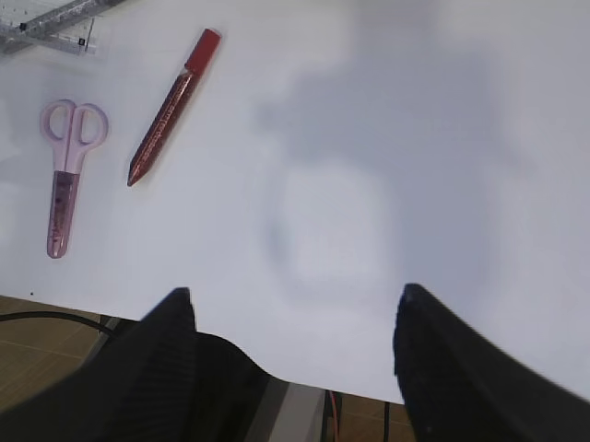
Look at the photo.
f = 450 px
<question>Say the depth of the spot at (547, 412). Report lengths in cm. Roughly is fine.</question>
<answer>~6 cm</answer>
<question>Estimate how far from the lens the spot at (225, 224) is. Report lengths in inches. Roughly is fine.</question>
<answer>~13 in</answer>
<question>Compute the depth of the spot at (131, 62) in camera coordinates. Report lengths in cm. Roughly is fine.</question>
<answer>~35 cm</answer>
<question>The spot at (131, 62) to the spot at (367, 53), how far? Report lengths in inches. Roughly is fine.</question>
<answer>~7 in</answer>
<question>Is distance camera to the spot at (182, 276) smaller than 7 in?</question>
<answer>No</answer>
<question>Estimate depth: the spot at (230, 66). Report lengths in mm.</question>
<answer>~337 mm</answer>
